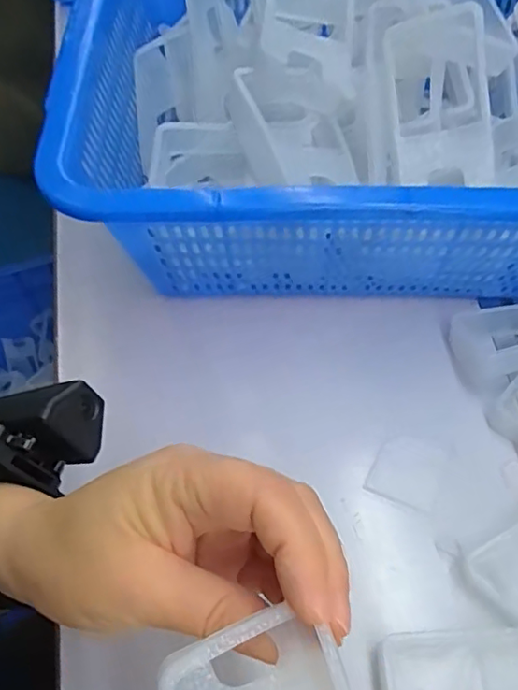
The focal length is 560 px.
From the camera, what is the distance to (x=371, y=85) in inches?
14.49

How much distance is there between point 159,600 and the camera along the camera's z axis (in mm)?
163

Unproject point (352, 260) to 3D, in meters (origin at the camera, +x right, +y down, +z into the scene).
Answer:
(0.059, -0.045, 0.364)

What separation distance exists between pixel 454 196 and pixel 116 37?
0.268 metres

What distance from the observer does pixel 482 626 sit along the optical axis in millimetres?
263

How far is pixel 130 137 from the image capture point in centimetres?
43.2

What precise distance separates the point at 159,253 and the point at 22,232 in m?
1.658

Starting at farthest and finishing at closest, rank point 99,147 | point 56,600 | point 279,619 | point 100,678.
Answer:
point 99,147 → point 100,678 → point 56,600 → point 279,619

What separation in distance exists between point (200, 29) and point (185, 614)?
0.409 metres

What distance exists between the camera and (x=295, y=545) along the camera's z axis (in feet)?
0.488

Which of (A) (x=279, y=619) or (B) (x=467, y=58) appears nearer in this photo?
(A) (x=279, y=619)

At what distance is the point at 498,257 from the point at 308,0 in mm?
198

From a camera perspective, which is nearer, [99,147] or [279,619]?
[279,619]

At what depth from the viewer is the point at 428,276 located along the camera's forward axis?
380mm

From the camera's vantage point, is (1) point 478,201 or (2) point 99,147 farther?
(2) point 99,147

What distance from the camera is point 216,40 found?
0.455 m

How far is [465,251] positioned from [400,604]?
8.33 inches

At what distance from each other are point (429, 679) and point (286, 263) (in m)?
0.257

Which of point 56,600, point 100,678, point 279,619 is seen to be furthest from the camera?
point 100,678

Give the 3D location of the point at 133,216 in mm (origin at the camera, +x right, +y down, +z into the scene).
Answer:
(-62, -58, 310)

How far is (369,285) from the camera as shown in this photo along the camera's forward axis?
396mm

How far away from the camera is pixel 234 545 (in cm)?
19.9

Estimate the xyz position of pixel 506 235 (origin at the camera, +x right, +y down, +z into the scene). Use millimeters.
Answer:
(142, -57, 335)
